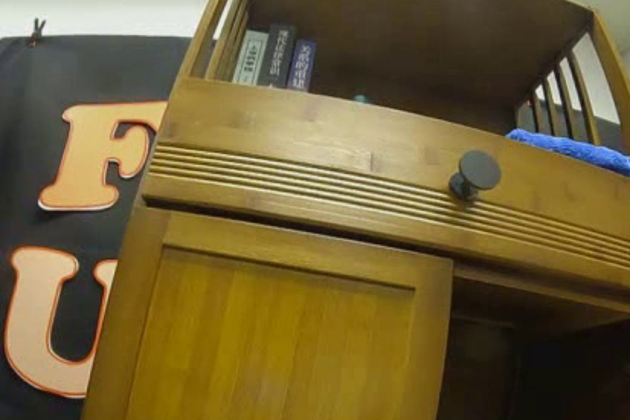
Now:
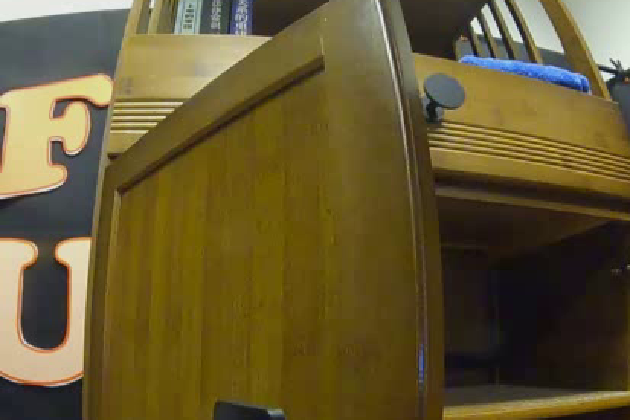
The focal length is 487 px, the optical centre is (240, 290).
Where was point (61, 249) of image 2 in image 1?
[100, 268]
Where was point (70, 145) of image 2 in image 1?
[126, 169]
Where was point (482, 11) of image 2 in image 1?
[547, 78]
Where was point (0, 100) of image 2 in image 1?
[66, 112]
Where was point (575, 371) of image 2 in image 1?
out of view
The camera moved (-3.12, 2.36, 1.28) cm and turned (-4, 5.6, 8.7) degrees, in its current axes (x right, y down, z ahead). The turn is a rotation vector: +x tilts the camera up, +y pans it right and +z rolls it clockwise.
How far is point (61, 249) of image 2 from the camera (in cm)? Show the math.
Same point in image 1: (100, 268)
Lens distortion: too large to triangulate
Depth ≈ 90.4 cm
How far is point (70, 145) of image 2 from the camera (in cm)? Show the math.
Same point in image 1: (126, 169)
Lens distortion: too large to triangulate
Depth ≈ 91.2 cm
